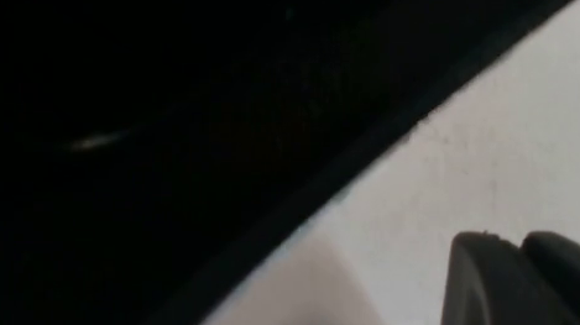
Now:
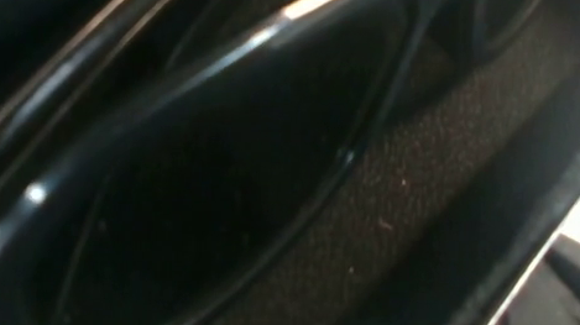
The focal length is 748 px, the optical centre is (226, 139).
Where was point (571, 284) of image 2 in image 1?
on the gripper
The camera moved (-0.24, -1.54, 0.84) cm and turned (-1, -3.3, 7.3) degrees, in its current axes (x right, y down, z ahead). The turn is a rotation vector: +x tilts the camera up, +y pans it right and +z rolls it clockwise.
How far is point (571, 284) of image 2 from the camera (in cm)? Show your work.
Same point in image 1: it moves with the camera, so can't triangulate
Depth by eye ≈ 9.3 cm
